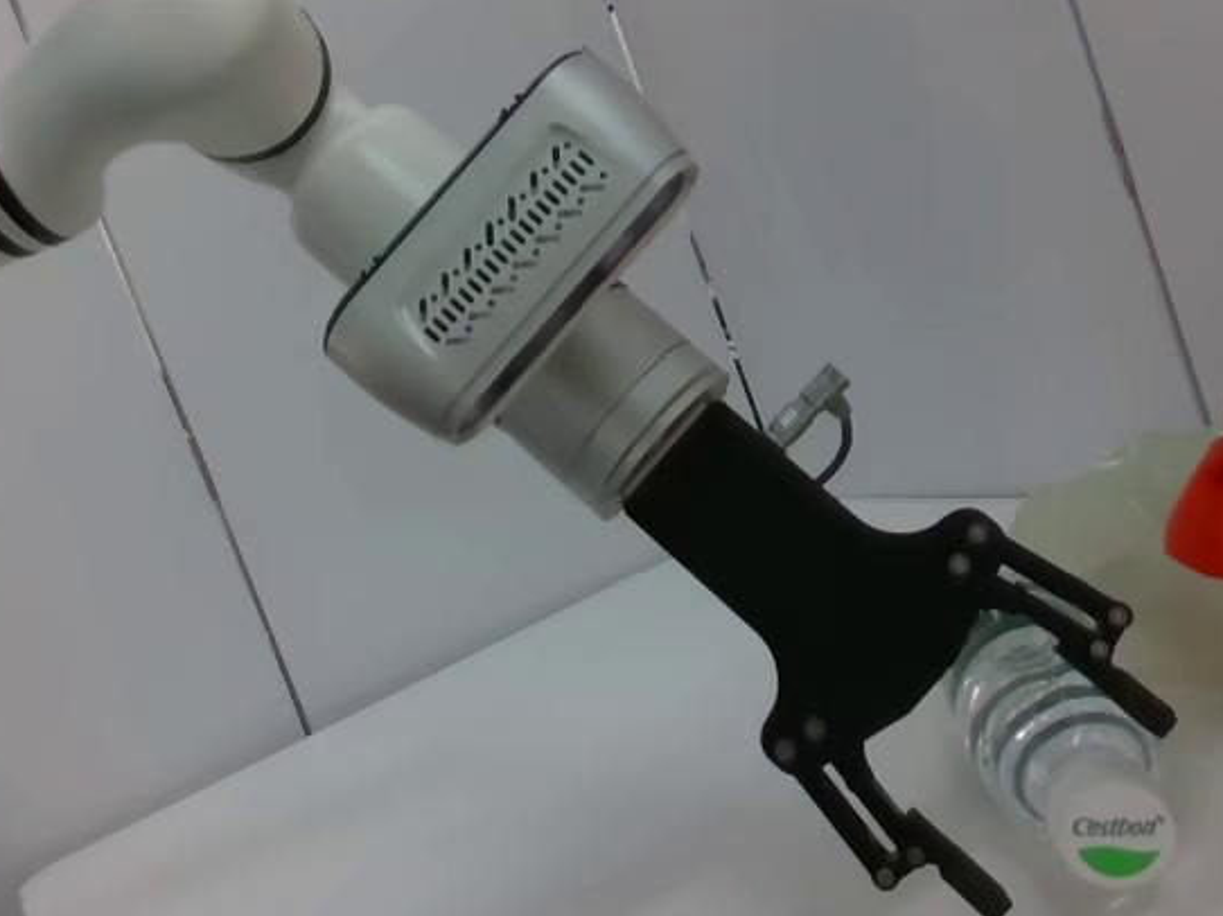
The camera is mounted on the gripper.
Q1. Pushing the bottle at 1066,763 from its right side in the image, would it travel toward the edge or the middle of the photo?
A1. the middle

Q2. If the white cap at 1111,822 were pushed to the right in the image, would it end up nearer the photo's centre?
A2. no

